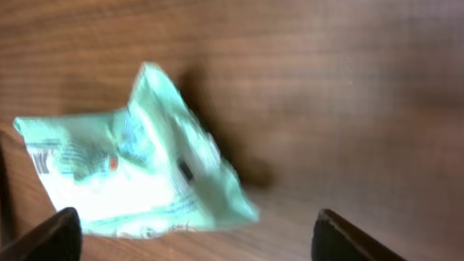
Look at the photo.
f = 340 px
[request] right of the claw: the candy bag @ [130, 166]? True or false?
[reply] False
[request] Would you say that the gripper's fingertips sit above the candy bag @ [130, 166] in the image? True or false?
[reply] False.
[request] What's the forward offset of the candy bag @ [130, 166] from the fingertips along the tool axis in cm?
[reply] It's 5.7 cm.
